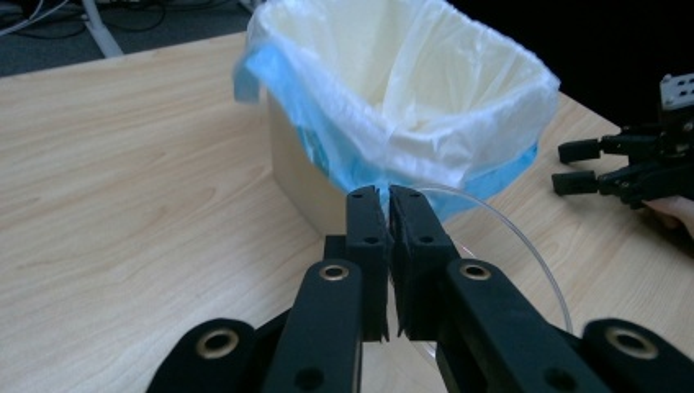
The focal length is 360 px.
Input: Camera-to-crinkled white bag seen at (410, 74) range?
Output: 32.1 cm
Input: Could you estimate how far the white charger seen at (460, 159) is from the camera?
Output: This photo doesn't show any white charger.
